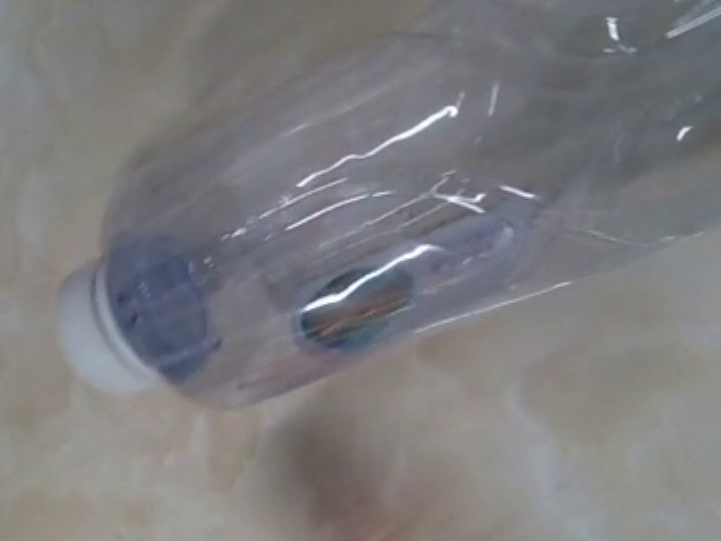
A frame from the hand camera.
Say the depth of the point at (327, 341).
19.2 cm.

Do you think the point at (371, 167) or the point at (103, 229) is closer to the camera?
The point at (371, 167).

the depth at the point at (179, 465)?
21.3 cm.

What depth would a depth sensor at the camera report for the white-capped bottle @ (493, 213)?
17.3 cm.

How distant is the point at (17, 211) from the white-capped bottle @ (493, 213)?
13.6 cm.

